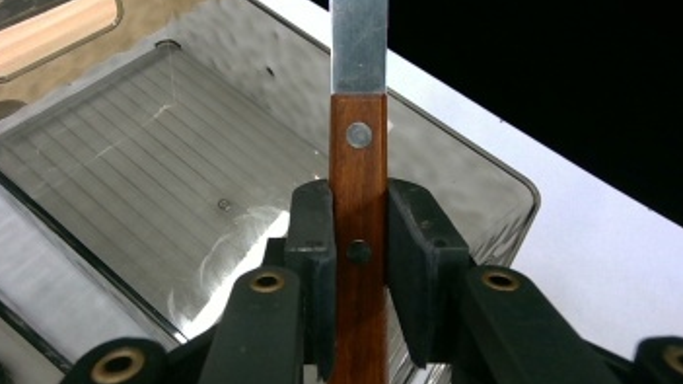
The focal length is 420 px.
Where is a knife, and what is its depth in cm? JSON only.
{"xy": [366, 69], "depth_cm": 8.9}
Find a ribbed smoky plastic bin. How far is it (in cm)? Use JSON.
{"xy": [121, 92], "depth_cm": 27.8}
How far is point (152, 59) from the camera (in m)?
0.30
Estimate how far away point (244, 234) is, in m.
0.24
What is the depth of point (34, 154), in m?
0.24
